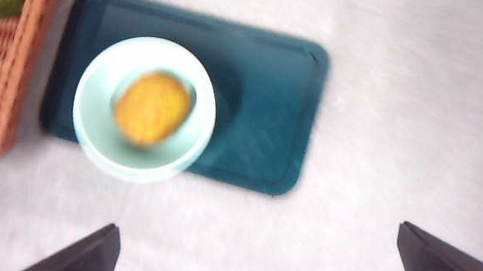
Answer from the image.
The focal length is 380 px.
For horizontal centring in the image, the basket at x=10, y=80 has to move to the right.
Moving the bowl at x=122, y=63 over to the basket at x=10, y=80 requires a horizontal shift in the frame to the left.
